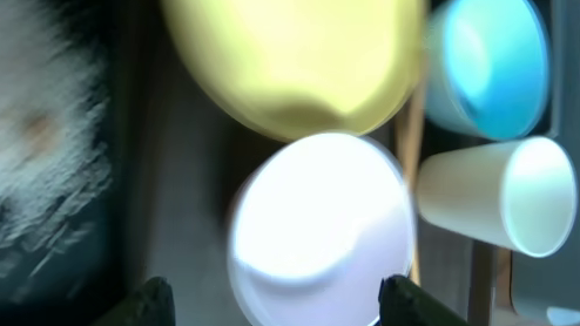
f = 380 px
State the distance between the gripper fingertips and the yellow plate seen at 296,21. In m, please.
0.21 m

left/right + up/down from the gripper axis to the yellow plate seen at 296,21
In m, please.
right 0.02 m; up 0.04 m

